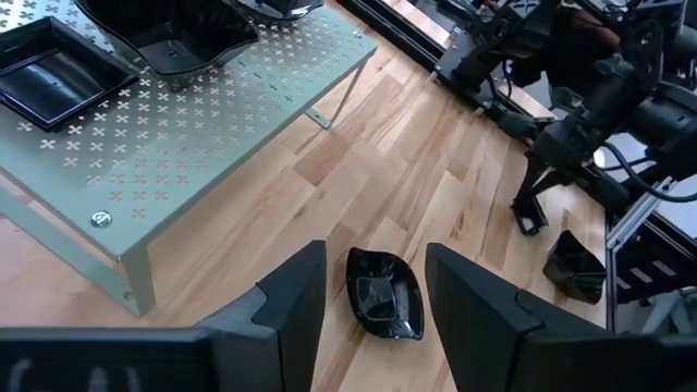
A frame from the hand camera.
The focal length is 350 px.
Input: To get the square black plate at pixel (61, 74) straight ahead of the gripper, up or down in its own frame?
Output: up
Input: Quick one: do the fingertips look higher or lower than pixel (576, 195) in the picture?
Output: lower
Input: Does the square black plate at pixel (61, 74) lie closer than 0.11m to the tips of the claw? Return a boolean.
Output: false
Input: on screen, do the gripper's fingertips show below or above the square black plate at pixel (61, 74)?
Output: below
